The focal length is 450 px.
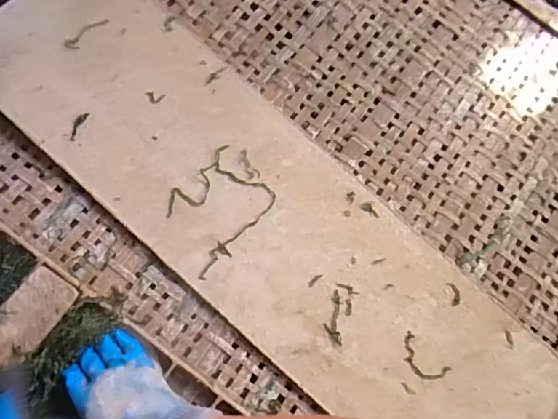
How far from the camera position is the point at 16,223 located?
0.487 m

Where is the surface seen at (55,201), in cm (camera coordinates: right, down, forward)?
(-25.9, -0.8, 50.3)

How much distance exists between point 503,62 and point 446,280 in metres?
0.323

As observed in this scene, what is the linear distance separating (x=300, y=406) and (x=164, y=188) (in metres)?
0.292

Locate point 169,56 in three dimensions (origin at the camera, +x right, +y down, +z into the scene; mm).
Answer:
(-138, -189, 571)

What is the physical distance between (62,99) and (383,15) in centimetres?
43.3

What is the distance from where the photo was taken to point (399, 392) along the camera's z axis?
0.500 m

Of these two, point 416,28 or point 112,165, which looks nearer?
point 112,165

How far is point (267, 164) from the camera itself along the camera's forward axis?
55.4 cm

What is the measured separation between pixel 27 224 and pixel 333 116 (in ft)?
1.317

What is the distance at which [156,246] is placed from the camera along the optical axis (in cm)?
49.8

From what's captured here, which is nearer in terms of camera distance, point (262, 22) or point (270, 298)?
point (270, 298)

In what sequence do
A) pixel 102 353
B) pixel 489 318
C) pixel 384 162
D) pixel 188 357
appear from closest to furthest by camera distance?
pixel 102 353, pixel 188 357, pixel 489 318, pixel 384 162

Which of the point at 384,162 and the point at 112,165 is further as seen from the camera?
the point at 384,162

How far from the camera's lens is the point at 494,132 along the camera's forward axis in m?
0.640

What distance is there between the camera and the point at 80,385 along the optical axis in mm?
402

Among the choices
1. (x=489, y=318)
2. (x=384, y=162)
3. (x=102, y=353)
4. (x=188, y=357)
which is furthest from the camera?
(x=384, y=162)

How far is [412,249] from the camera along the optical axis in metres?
0.555

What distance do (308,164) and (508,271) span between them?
289 mm

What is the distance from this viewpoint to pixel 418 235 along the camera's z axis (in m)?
0.562

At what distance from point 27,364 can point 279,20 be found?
1.702ft

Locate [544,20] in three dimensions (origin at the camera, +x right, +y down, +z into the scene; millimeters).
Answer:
(369, -262, 688)

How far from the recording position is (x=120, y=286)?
485 mm
